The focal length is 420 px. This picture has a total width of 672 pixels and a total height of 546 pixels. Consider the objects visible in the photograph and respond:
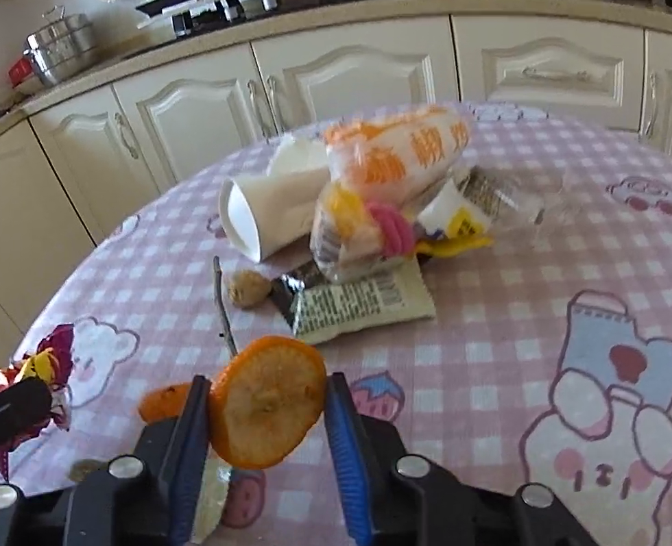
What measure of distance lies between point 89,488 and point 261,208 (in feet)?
0.612

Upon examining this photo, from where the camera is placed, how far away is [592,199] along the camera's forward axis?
253mm

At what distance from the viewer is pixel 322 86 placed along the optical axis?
812mm

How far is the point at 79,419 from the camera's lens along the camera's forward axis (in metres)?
0.182

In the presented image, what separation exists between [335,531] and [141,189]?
118.3 centimetres

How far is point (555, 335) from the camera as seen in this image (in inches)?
7.10

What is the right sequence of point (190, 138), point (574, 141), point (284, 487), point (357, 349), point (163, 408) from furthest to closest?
1. point (190, 138)
2. point (574, 141)
3. point (357, 349)
4. point (163, 408)
5. point (284, 487)

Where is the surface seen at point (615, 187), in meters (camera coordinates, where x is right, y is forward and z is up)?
(0.209, 0.257, 0.062)

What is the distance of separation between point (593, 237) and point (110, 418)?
0.291 m

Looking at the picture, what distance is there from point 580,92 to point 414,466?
857 mm

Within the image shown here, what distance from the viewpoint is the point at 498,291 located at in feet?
0.684

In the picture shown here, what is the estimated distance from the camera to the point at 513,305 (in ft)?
0.654

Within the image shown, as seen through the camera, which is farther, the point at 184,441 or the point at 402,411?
the point at 402,411

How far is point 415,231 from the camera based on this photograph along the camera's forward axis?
0.654 feet

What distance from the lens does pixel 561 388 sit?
159mm

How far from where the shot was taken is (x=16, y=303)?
1.016 meters

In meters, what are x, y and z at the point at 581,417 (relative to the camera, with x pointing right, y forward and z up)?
(0.104, 0.146, -0.057)

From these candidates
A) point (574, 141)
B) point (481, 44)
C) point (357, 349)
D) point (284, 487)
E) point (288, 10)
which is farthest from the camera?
point (288, 10)

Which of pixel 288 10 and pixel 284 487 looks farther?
pixel 288 10

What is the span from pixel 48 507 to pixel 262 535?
0.308 ft

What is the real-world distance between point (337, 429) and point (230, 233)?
0.197 m

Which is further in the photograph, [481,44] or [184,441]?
[481,44]

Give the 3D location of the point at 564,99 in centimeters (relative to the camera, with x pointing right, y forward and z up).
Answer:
(46.3, 69.8, 33.5)
